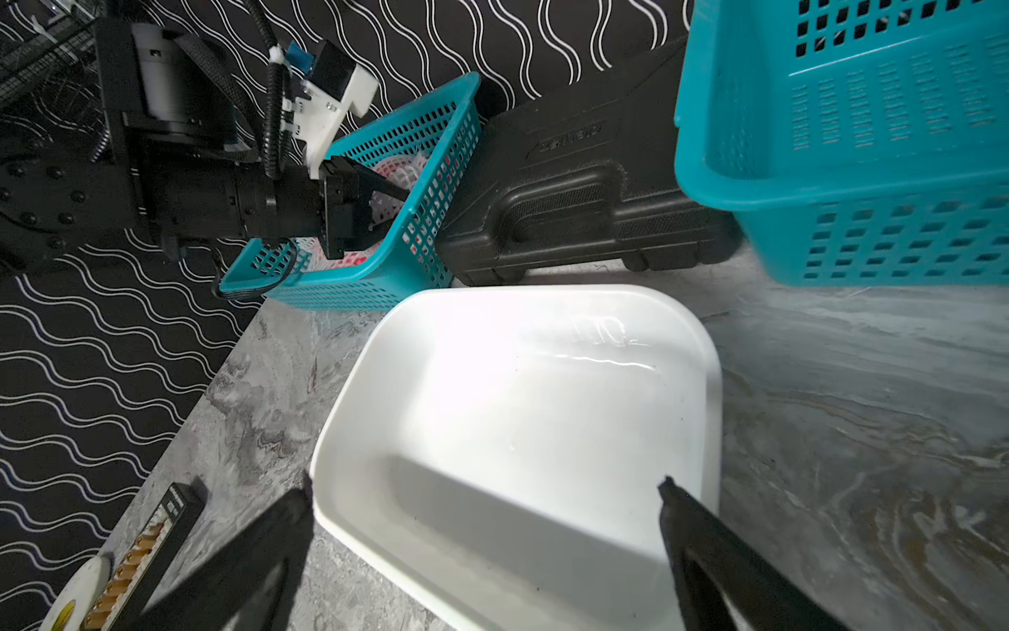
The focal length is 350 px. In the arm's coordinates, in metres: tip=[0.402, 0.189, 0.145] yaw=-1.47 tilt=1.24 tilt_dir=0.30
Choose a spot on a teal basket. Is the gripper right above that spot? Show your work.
Teal basket: at (842, 103)
Spot straight below the gripper: (617, 574)
Gap right in the picture ~ 0.220 m
Gap up in the picture ~ 0.244 m
Picture right, in the arm's axes = (cos(yaw), sin(yaw)) = (cos(-1.47), sin(-1.47)) = (0.101, -0.995)
Picture up, in the arm's axes = (-sin(yaw), cos(yaw)) = (0.995, 0.101)
Move = gap right * picture right + gap up * picture up = 0.220 * (0.101, -0.995) + 0.244 * (0.995, 0.101) = (0.265, -0.194) m
Goal = tip + move = (0.402, 0.189) + (0.265, -0.194) = (0.667, -0.005) m
Length of the move = sqrt(0.265**2 + (-0.194)**2) = 0.328 m
Lined up (within 0.02 m)? 0.328 >= 0.02, so no
